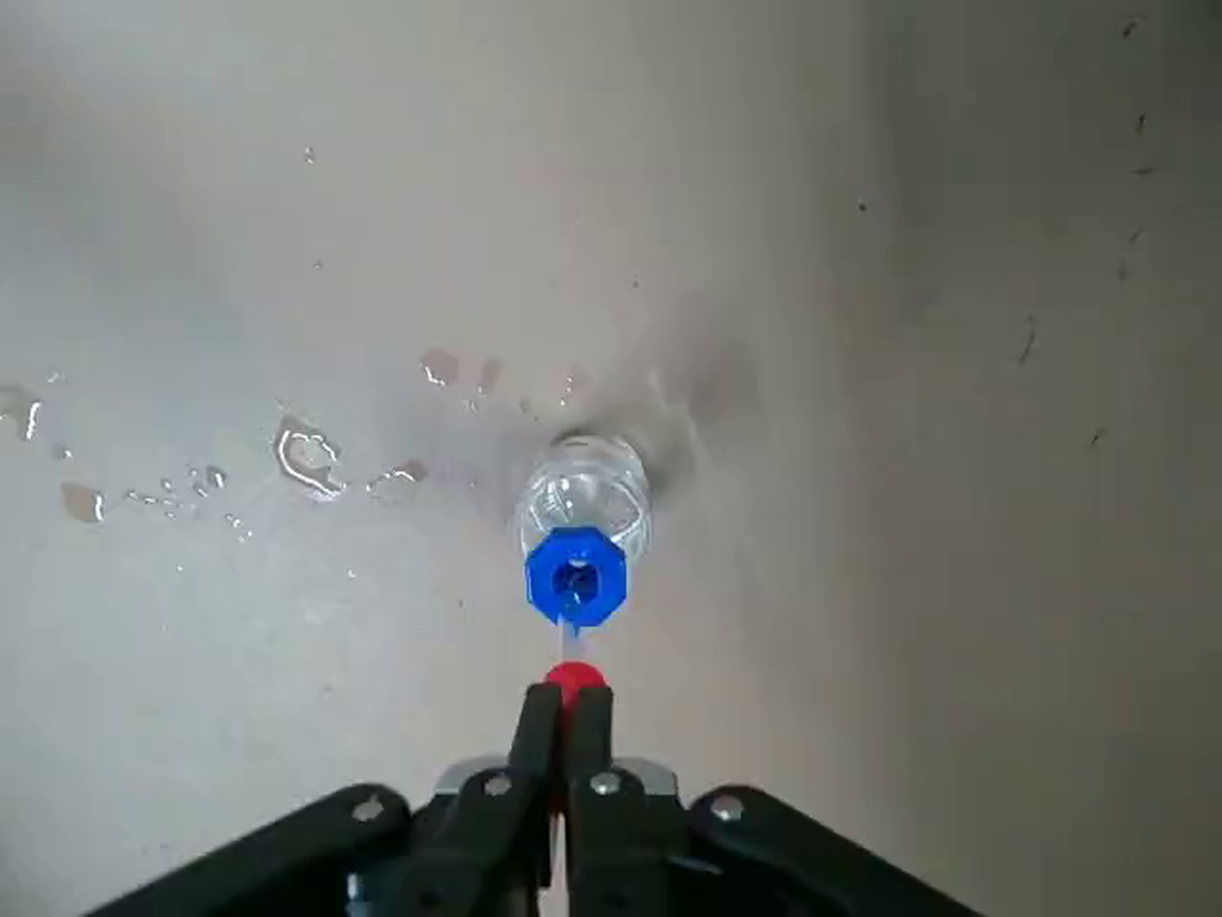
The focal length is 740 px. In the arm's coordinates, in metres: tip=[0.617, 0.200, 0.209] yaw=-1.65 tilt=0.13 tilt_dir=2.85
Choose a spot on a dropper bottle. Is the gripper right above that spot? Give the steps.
Dropper bottle: at (589, 501)
Spot straight below the gripper: (597, 551)
Error right in the picture ≈ -0.005 m
Error up in the picture ≈ 0.007 m
Picture right, in the arm's axes = (cos(yaw), sin(yaw)) = (cos(-1.65), sin(-1.65)) = (-0.079, -0.997)
Picture up, in the arm's axes = (-sin(yaw), cos(yaw)) = (0.997, -0.079)
Move = error right * picture right + error up * picture up = -0.005 * (-0.079, -0.997) + 0.007 * (0.997, -0.079) = (0.007, 0.004) m
New position = tip + move = (0.617, 0.200) + (0.007, 0.004) = (0.624, 0.204) m
Length of the move = sqrt(0.007^2 + 0.004^2) = 0.008 m
Lined up (within 0.02 m)? 0.008 < 0.02, so yes
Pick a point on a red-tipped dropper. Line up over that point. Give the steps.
Red-tipped dropper: at (577, 677)
Spot straight below the gripper: (597, 551)
Error right in the picture ≈ 0.002 m
Error up in the picture ≈ 0.012 m (measured in the arm's xy plane; from this camera angle, the point appears below the landing spot)
Picture right, in the arm's axes = (cos(yaw), sin(yaw)) = (cos(-1.65), sin(-1.65)) = (-0.079, -0.997)
Picture up, in the arm's axes = (-sin(yaw), cos(yaw)) = (0.997, -0.079)
Move = error right * picture right + error up * picture up = 0.002 * (-0.079, -0.997) + 0.012 * (0.997, -0.079) = (0.012, -0.003) m
New position = tip + move = (0.617, 0.200) + (0.012, -0.003) = (0.629, 0.197) m
Length of the move = sqrt(0.012^2 + (-0.003)^2) = 0.012 m
Already lined up (within 0.02 m)? 0.012 < 0.02, so yes
